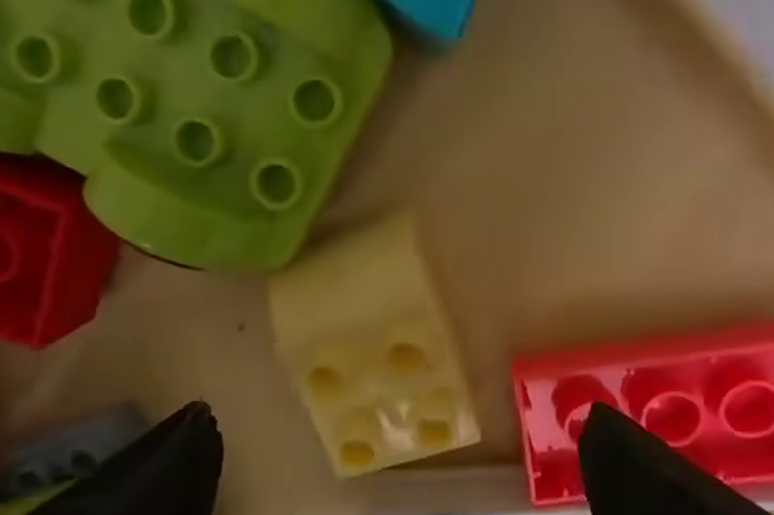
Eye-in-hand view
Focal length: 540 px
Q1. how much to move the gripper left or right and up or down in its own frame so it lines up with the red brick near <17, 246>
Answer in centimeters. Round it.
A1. 7 cm left; 3 cm up

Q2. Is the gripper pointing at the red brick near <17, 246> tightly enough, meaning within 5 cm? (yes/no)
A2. no

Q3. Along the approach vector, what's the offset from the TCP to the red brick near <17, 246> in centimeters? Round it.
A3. 2 cm

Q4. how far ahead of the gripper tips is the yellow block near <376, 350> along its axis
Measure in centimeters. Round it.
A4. 2 cm

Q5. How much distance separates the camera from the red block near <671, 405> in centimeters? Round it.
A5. 11 cm

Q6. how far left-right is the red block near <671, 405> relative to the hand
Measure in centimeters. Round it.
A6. 6 cm right

